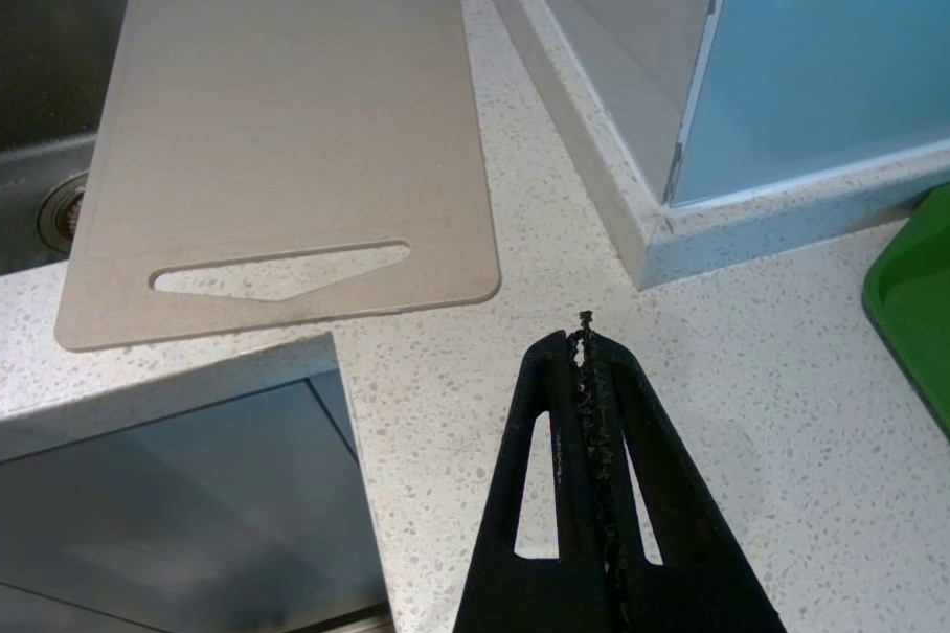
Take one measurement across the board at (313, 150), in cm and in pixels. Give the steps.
True size ≈ 23.7 cm
Edge pixels: (89, 178), (478, 130)
Size in the image = sqrt((478 - 89)^2 + (178 - 130)^2) = 392 px
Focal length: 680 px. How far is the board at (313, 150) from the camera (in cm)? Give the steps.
Depth = focal length * true size / size in the image = 680 * 23.7 / 392 = 41.1 cm
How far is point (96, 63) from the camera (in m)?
0.683
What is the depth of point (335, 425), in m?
0.444
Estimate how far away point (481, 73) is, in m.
0.432
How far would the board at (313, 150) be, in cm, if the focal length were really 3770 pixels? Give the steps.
Depth = focal length * true size / size in the image = 3770 * 23.7 / 392 = 227.9 cm
